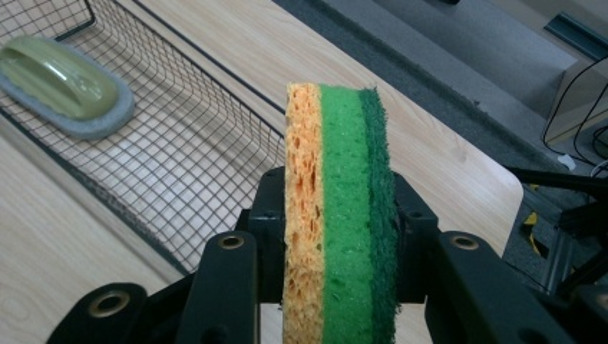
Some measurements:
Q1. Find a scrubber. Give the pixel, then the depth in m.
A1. (60, 79), 0.299 meters

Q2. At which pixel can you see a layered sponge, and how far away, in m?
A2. (337, 215), 0.073 meters

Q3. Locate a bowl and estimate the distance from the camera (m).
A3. not found

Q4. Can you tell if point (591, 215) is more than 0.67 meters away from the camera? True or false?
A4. true

